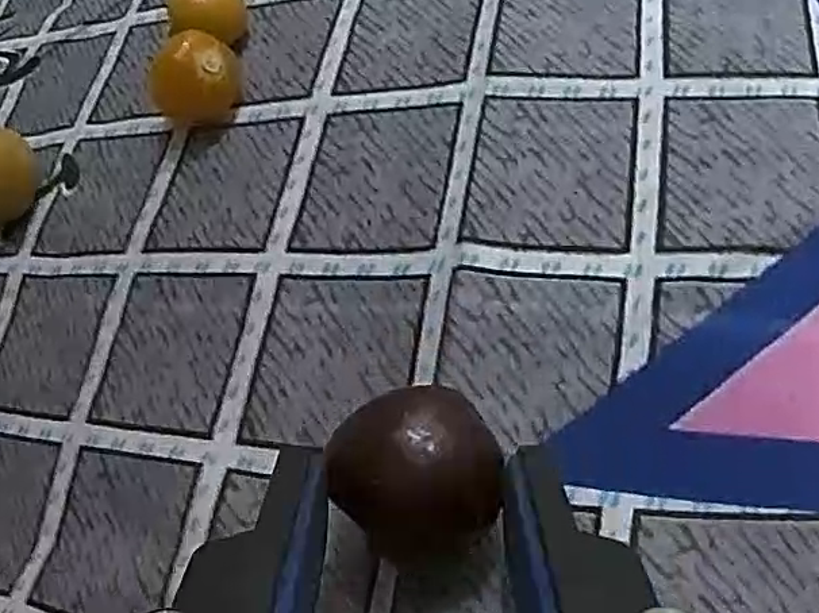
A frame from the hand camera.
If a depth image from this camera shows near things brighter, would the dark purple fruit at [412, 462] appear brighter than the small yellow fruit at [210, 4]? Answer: yes
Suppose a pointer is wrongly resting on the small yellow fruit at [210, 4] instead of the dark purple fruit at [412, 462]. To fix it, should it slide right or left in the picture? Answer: right
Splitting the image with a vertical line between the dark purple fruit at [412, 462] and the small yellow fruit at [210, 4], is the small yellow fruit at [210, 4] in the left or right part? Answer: left
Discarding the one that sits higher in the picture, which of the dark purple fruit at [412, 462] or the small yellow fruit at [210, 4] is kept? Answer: the dark purple fruit
